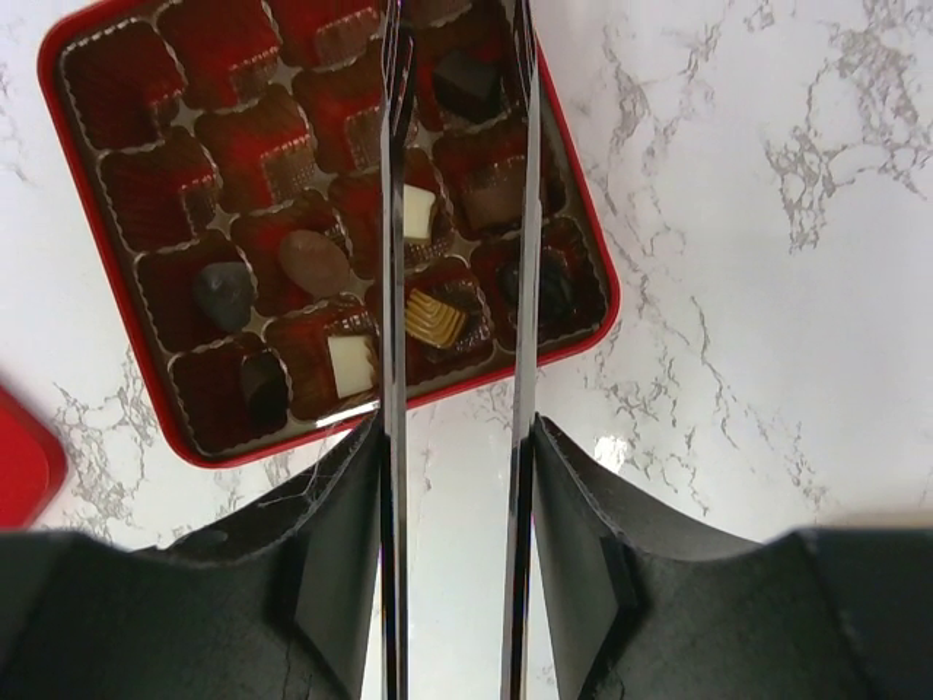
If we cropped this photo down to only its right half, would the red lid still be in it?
no
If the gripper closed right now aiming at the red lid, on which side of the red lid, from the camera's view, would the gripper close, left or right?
right
